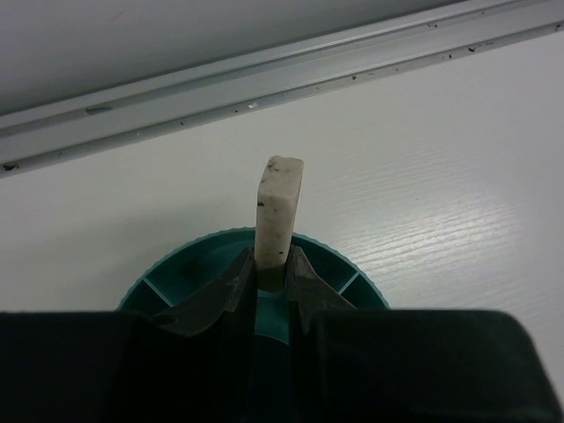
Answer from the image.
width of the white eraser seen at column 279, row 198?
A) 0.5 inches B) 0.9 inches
A) 0.5 inches

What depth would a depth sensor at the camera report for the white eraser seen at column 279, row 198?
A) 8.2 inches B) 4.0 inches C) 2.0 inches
B) 4.0 inches

